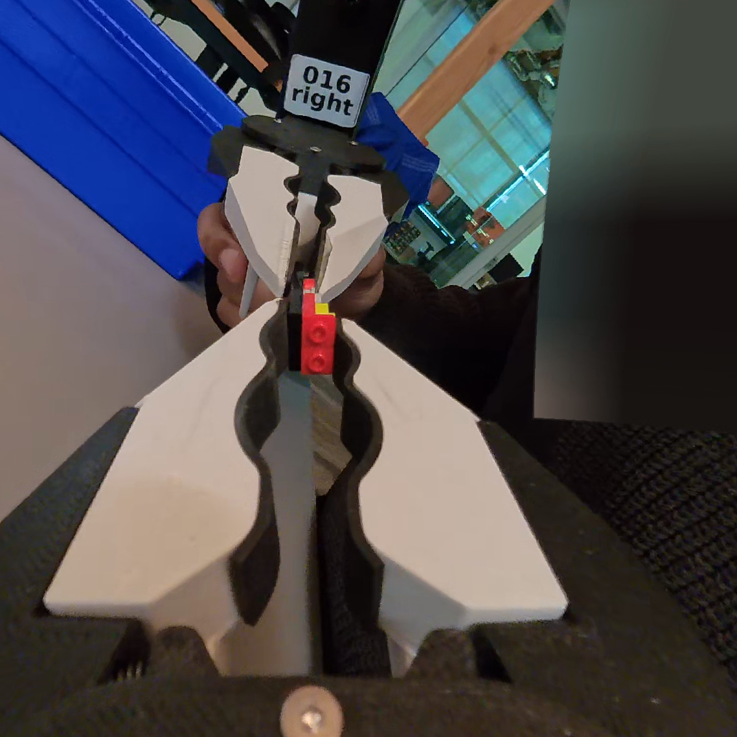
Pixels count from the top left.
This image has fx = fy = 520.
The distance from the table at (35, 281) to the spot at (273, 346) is 21.1cm.
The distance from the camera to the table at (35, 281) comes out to 25.7cm.
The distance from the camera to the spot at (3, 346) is 21.3cm.
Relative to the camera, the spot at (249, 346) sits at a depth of 11.2cm.
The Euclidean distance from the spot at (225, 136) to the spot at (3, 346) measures 13.4cm.
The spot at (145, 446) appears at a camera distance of 8.5cm.
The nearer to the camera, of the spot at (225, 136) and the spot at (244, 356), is the spot at (244, 356).
